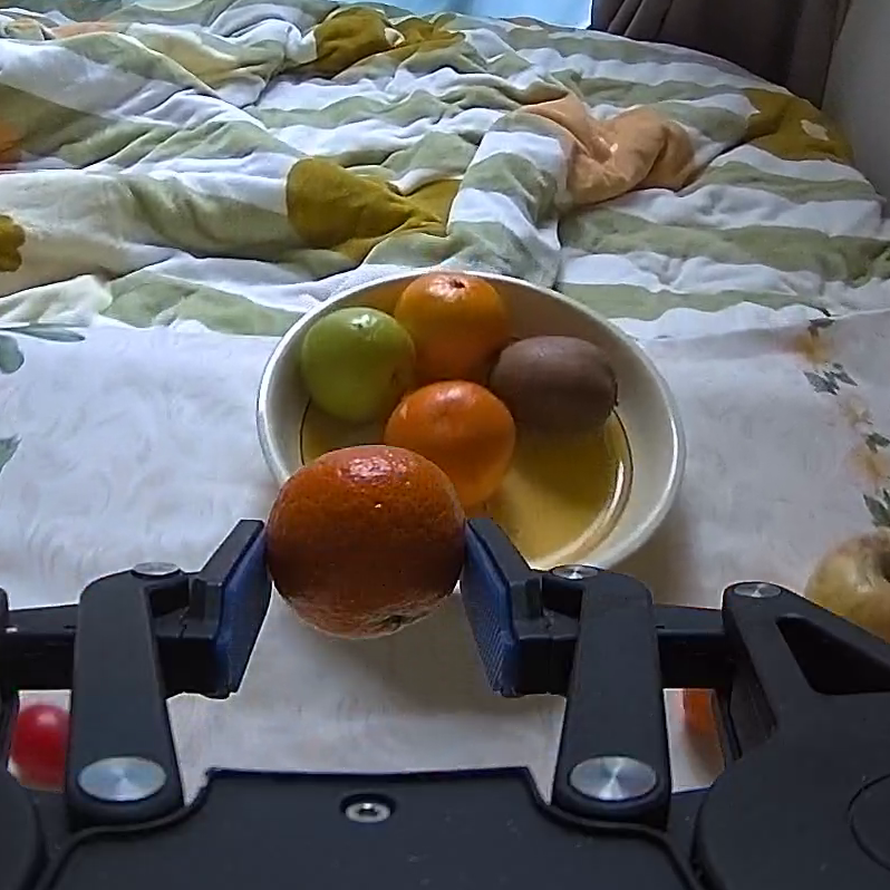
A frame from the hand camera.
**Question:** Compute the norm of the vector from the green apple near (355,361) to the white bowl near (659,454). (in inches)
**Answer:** 6 inches

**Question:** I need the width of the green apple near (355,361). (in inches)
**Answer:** 2 inches

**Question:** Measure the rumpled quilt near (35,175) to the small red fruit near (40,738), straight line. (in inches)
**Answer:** 26 inches

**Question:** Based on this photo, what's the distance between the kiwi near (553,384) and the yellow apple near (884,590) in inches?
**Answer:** 7 inches

